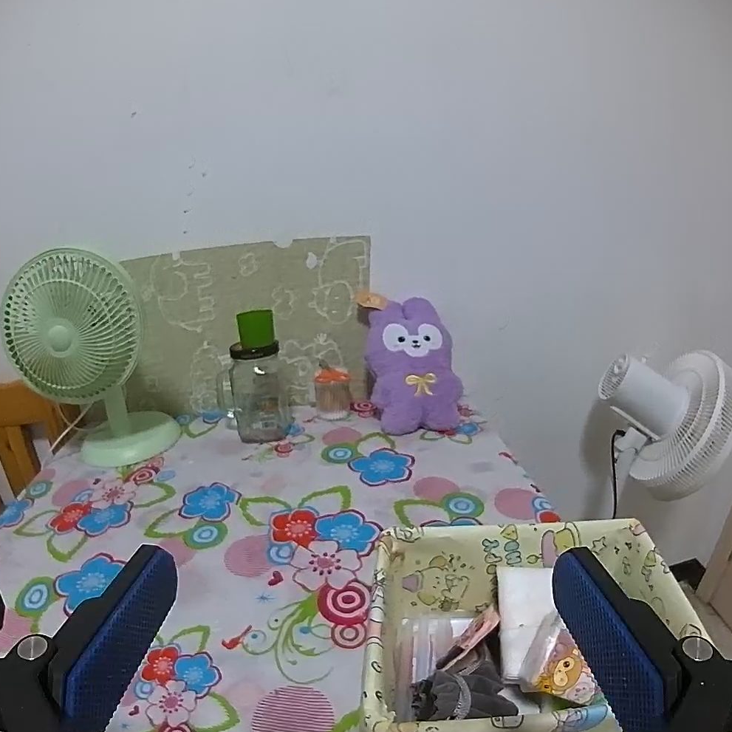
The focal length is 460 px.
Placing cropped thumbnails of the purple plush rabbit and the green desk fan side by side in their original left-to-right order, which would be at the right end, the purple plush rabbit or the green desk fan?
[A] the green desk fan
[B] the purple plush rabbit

[B]

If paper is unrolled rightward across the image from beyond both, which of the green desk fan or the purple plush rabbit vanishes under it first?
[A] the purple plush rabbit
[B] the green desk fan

[B]

